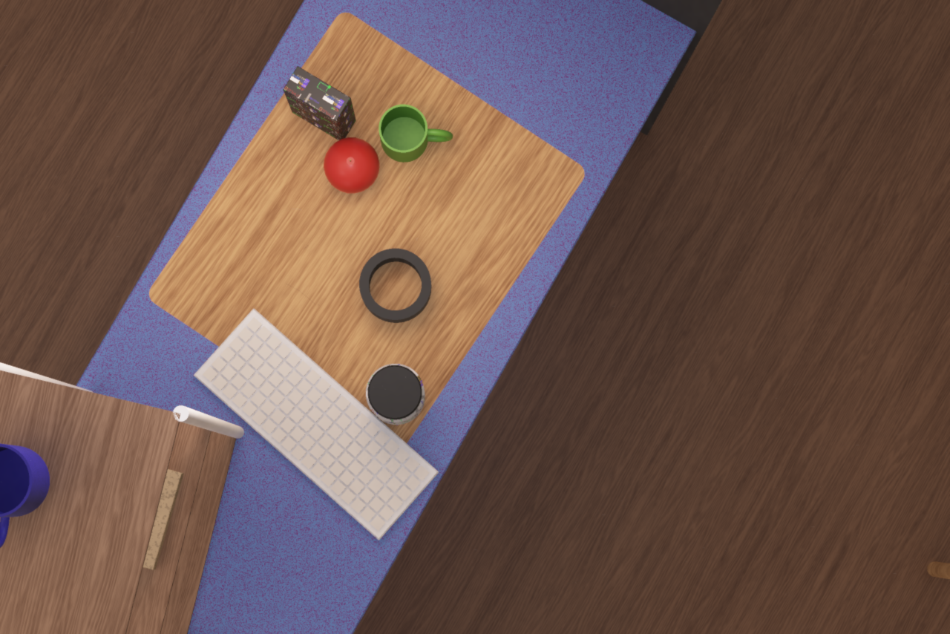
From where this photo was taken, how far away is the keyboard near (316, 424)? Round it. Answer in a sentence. The keyboard near (316, 424) sits about 291 centimetres away.
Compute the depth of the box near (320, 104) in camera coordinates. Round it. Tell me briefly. Approximately 279 centimetres.
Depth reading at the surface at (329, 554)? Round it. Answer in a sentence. It's roughly 291 centimetres from the lens.
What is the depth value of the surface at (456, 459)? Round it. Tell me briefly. Roughly 374 centimetres.
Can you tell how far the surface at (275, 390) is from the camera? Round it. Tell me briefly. Estimated at 291 centimetres.
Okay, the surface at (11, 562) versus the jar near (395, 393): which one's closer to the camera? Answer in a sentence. The surface at (11, 562) sits closer.
